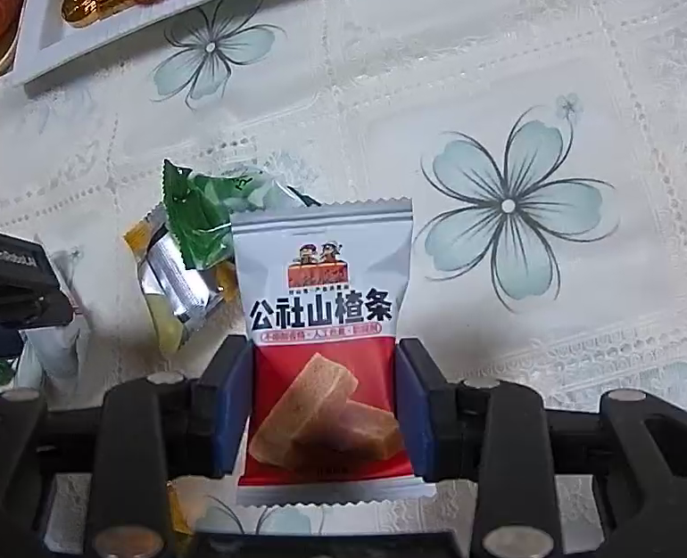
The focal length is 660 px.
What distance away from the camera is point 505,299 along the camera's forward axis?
24.8 centimetres

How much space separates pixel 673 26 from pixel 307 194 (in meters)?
0.178

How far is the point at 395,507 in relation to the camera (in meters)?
0.231

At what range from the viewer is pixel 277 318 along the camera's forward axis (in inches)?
5.55

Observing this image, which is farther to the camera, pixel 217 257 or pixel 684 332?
pixel 217 257

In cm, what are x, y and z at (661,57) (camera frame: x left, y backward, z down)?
(-13.5, -24.6, -8.9)

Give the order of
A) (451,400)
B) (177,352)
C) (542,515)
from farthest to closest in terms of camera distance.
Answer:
1. (177,352)
2. (451,400)
3. (542,515)

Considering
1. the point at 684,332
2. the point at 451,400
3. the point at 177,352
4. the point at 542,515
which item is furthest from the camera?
the point at 177,352

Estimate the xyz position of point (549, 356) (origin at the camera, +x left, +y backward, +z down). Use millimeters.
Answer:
(-75, -237, 30)

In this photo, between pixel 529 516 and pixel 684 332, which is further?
pixel 684 332

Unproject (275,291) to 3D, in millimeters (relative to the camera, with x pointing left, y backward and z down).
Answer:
(14, -142, 3)

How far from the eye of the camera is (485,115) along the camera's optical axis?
27.0 centimetres

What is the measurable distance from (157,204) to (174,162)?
0.074 feet

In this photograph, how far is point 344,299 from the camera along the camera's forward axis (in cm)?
14.1

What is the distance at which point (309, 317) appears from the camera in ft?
0.461

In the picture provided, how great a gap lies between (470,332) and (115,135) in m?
0.217

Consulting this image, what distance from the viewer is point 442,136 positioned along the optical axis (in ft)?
0.902

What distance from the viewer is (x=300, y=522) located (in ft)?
0.818

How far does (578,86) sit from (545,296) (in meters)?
0.090

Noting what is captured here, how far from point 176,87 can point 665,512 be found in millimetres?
325

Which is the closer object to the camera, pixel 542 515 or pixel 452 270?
pixel 542 515

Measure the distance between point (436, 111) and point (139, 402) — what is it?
220 mm

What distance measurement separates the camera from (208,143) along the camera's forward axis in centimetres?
31.6
